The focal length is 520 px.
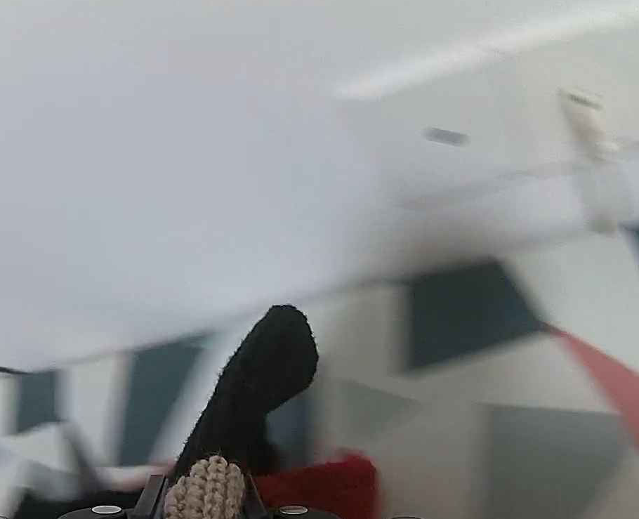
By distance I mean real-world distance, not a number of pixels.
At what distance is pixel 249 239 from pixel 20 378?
1.245ft

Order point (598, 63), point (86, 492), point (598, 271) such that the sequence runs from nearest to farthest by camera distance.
point (598, 63) → point (598, 271) → point (86, 492)

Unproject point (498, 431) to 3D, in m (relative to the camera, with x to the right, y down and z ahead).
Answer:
(0.110, 0.095, 0.290)

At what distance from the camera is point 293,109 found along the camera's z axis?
28.6cm

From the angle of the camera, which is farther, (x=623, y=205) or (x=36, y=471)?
(x=36, y=471)

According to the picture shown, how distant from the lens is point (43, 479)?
0.430 metres

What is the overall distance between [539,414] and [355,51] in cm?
22.2

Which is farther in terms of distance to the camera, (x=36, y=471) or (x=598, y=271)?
(x=36, y=471)

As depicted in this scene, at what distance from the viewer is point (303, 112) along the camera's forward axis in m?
0.287

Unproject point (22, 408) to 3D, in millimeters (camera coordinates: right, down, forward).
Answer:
(-334, 163, 510)

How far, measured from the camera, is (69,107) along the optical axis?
272 mm

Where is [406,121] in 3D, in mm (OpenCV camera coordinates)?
(51, -78, 290)

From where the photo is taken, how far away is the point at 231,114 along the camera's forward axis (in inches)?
11.30

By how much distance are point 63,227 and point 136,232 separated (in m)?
0.056

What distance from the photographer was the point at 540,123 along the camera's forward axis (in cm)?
28.4

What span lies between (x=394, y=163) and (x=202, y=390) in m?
0.234

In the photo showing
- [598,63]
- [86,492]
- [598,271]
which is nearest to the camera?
[598,63]

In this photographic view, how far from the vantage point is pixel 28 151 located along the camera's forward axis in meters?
0.295

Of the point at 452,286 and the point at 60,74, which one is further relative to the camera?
the point at 452,286

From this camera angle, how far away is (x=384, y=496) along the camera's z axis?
0.971 ft

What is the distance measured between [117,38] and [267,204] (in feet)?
0.478

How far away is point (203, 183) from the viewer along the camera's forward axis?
0.328 m

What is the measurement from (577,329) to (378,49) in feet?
0.657
